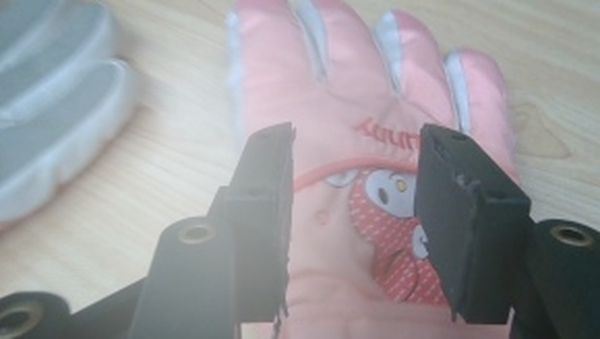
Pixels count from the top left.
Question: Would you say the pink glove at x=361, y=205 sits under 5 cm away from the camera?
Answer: no

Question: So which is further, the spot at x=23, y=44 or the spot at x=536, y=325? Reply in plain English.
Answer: The spot at x=23, y=44, it's more distant.

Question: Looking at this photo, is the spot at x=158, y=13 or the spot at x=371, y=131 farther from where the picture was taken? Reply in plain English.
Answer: The spot at x=158, y=13, it's more distant.

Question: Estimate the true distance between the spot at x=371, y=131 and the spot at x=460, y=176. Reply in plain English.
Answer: I'd say 6.1 cm.

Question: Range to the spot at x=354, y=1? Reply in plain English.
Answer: Maybe 22.2 cm.

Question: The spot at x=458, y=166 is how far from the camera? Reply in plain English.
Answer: It's roughly 8.2 cm from the lens.

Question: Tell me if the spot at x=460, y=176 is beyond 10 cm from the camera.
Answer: no

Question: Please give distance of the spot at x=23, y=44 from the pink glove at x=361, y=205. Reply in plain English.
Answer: Estimated: 16.3 cm.

